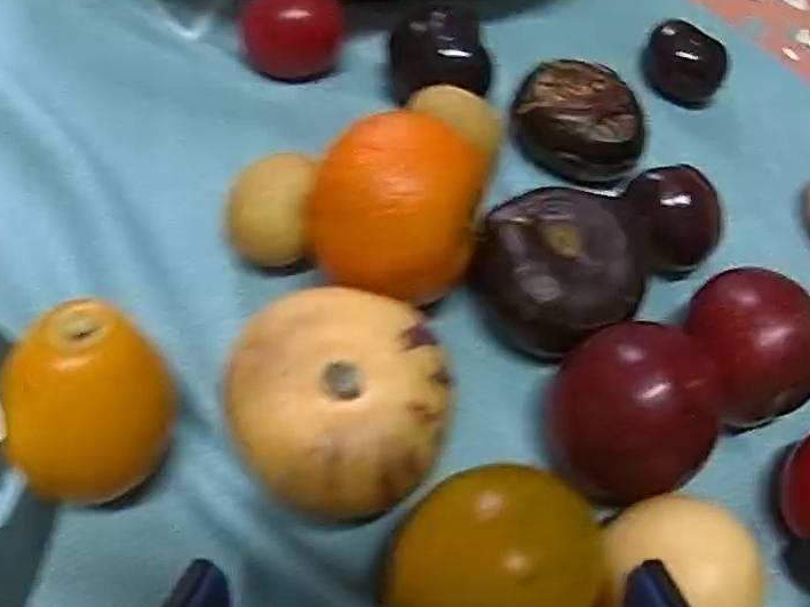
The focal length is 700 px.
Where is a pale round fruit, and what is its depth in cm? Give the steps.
Position in the image: (268, 199)
Edge pixels: (262, 268), (275, 154)
Size in pixels = √((275 − 262)² + (268 − 154)²) = 115 px
Real size ≈ 2.7 cm
Depth = focal length × real size / size in pixels = 700 × 2.7 / 115 = 16.4 cm
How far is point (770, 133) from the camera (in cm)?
22.9
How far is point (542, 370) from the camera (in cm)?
16.8
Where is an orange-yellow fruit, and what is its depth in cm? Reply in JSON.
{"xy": [84, 385], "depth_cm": 11.4}
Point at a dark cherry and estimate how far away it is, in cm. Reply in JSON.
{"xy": [682, 60], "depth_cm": 21.1}
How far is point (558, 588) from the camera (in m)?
0.117
